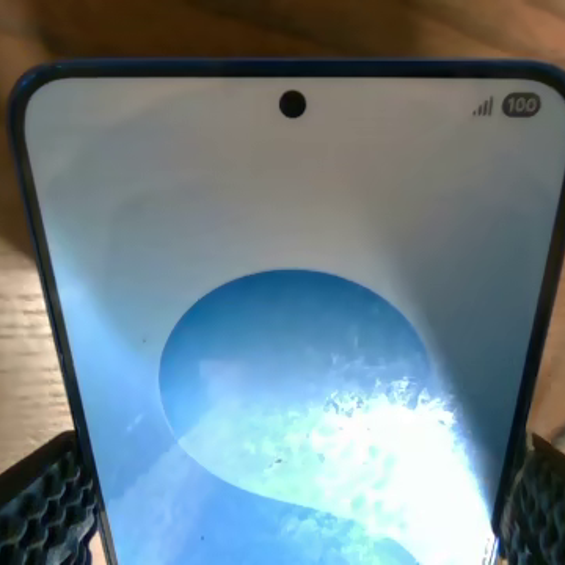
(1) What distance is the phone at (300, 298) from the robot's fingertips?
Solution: Approx. 0.039 m
